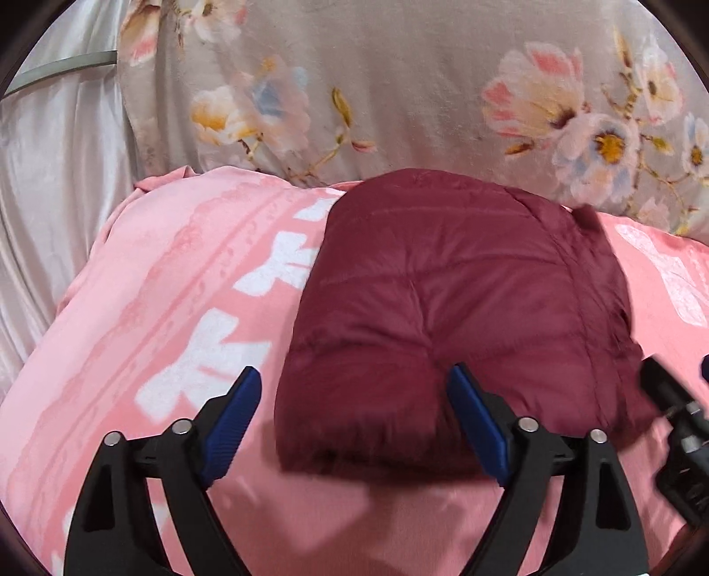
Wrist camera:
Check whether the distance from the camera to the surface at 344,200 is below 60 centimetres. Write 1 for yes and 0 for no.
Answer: 1
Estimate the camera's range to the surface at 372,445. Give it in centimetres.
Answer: Estimated at 9.7 centimetres.
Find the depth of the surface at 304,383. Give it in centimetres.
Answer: 11.9 centimetres, roughly.
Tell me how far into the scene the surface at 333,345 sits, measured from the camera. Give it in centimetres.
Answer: It's about 13.1 centimetres away.
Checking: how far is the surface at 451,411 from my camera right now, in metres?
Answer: Close to 0.096 metres.
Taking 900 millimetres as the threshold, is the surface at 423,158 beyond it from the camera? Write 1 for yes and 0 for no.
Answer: 0
